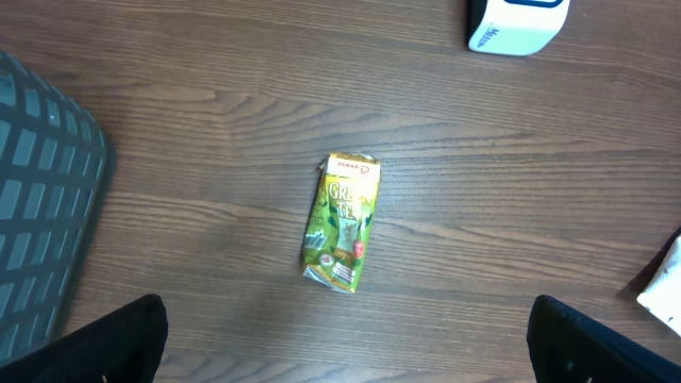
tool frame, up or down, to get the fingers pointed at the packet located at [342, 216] You'd move down.
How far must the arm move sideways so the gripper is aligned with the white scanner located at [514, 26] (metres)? About 0.184 metres right.
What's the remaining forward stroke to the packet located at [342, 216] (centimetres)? 22.4 centimetres ahead.
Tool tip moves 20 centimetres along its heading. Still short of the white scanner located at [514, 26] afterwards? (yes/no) Yes
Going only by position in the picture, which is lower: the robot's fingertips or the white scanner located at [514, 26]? The robot's fingertips are lower in the picture.
